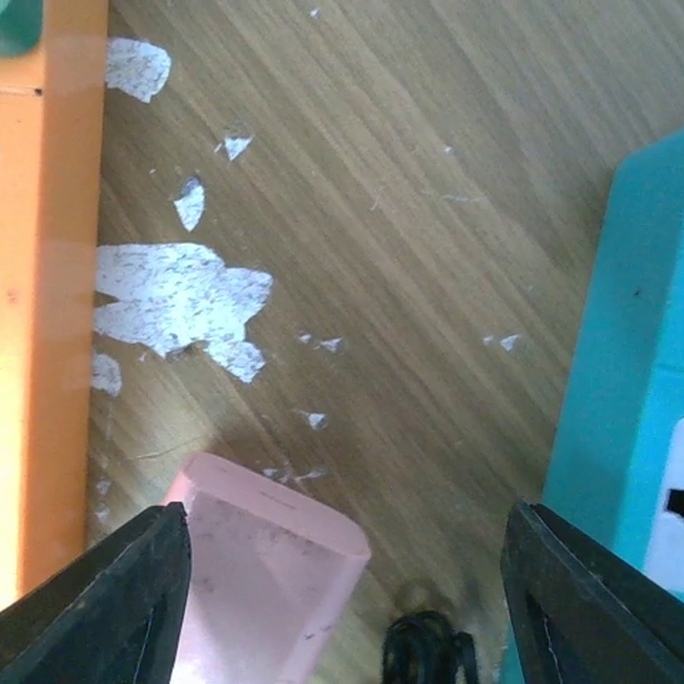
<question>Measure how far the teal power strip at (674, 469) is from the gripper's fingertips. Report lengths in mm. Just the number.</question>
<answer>66</answer>
